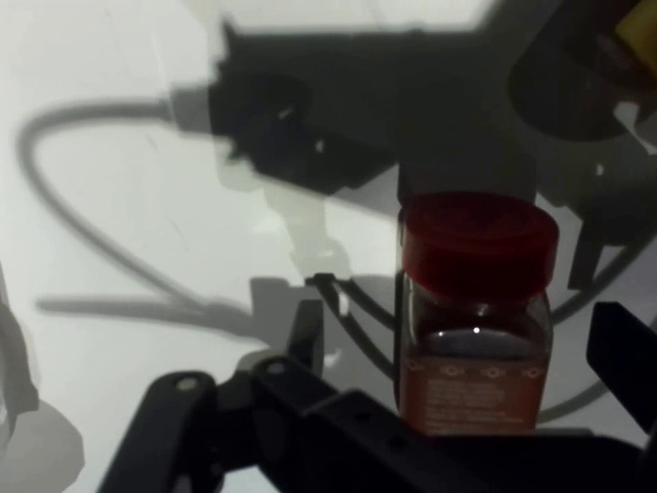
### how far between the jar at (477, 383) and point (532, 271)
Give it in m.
0.038 metres

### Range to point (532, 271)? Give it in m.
0.128 metres

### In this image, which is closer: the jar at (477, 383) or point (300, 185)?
The jar at (477, 383)

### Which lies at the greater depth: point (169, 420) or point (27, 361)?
Point (27, 361)

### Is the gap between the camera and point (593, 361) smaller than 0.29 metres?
Yes

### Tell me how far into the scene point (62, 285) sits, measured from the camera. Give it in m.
0.209 metres

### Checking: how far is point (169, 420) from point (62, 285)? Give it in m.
0.136 metres

